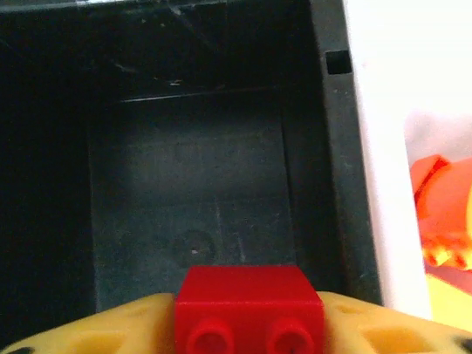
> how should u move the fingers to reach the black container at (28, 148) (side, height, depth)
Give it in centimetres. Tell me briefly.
Should be 7.9 centimeters left, 3.0 centimeters up and 4.6 centimeters forward.
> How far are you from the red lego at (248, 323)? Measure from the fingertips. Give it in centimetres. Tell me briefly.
Something like 2.3 centimeters.
